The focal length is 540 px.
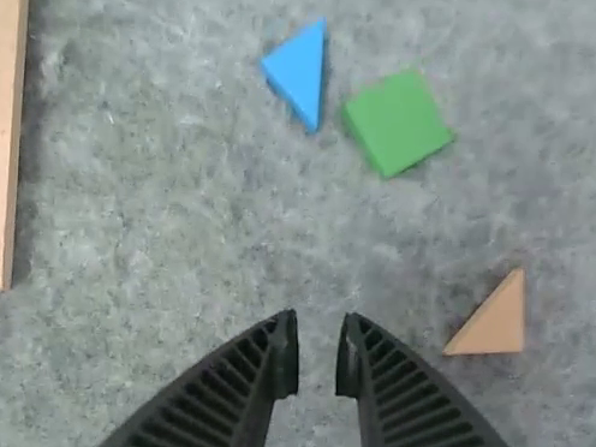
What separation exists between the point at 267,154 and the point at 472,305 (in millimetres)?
108

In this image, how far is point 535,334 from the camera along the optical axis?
0.230 metres

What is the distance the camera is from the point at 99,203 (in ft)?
0.690

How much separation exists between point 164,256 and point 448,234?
0.118 meters

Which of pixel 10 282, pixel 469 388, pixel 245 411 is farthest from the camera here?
pixel 469 388

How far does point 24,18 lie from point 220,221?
102mm

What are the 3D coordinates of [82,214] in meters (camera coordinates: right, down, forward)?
(-0.080, -0.003, 0.209)

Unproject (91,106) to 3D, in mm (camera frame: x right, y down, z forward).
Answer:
(-78, -44, 215)

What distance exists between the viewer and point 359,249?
223 millimetres

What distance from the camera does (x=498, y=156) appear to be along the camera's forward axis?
238 mm

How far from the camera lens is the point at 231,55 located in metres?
0.225

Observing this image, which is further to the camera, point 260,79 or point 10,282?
point 260,79

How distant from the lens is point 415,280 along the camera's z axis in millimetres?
225

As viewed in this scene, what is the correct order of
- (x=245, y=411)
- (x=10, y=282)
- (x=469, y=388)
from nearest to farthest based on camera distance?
(x=245, y=411), (x=10, y=282), (x=469, y=388)

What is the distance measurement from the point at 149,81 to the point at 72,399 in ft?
0.403

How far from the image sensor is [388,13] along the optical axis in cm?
24.0

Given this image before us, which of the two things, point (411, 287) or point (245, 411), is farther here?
point (411, 287)

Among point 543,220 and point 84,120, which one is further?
point 543,220

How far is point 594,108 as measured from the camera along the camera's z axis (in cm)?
24.9

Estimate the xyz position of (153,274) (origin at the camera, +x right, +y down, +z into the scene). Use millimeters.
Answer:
(-55, 20, 211)

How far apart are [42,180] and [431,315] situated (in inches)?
6.33

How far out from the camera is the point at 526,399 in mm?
226

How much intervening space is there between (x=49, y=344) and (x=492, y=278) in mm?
177
